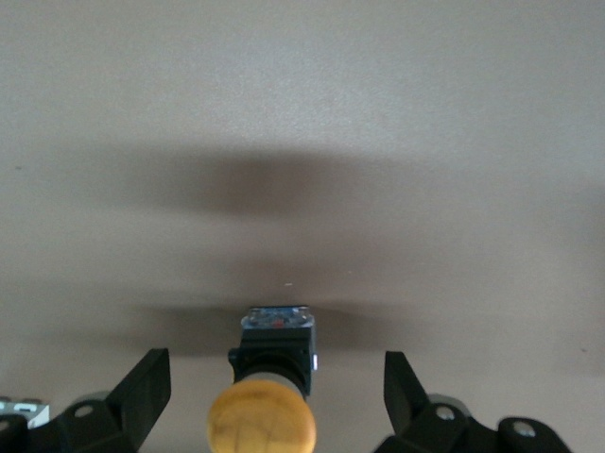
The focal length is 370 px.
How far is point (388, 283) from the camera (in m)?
0.20
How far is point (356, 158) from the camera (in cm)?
18.2
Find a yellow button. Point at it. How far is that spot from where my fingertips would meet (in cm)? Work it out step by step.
Where the fingertips would meet: at (280, 360), depth ~ 16.4 cm
Yellow button: at (261, 421), depth ~ 12.3 cm
Ahead = object depth - fingertip depth = 12.3 - 16.4 = -4.1 cm
Right of the fingertips ~ -0.4 cm
Down from the fingertips ~ 0.6 cm
Total distance = sqrt(ahead**2 + right**2 + down**2) = sqrt((-4.1)**2 + (-0.4)**2 + 0.6**2) = 4.2 cm
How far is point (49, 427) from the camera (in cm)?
10.4
